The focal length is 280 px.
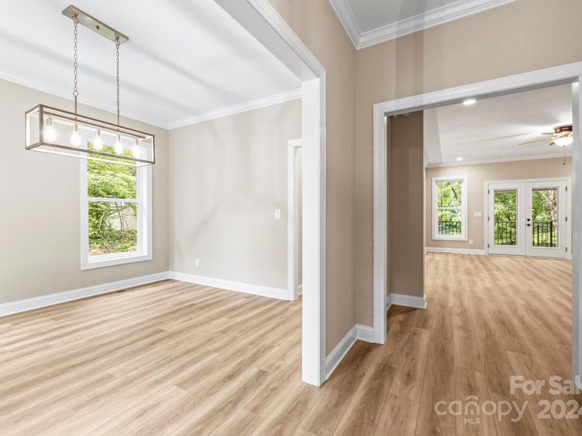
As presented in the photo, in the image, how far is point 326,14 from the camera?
207 centimetres

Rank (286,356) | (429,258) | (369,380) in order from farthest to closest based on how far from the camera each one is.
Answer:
(429,258) > (286,356) > (369,380)

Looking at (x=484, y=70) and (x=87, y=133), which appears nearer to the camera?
(x=484, y=70)

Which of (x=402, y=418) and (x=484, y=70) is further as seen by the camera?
(x=484, y=70)

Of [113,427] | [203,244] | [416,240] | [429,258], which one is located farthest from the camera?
[429,258]

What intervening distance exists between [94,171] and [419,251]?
4659mm

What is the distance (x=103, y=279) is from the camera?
4.06 m

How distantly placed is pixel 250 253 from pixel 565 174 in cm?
835

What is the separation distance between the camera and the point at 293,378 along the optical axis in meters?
1.98

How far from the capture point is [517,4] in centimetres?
205

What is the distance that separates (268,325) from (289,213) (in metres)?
1.48

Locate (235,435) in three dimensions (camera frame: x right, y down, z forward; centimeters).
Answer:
(-30, 117, 148)

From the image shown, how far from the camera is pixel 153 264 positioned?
187 inches

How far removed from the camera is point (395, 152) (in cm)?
360

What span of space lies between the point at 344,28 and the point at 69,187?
390 cm

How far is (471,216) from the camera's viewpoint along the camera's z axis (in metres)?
8.23

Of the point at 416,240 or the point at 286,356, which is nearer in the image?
the point at 286,356

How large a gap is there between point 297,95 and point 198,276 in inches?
128

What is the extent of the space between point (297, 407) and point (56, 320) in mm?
2943

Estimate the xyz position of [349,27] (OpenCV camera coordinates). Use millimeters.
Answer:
(508, -1652, 2407)

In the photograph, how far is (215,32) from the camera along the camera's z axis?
2.42m

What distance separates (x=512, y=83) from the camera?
6.69ft

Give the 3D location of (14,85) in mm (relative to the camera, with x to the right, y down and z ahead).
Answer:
(-3256, -1564, 3223)
